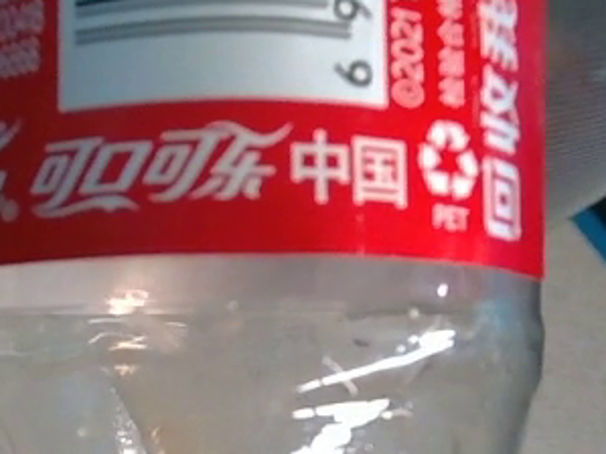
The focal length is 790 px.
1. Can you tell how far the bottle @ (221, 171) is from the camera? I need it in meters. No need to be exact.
Close to 0.05 m.
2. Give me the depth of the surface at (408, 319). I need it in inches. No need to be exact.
About 2 in.
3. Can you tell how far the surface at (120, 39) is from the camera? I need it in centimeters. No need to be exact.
5 cm or so.
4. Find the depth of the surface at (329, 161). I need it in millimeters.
52 mm, roughly.
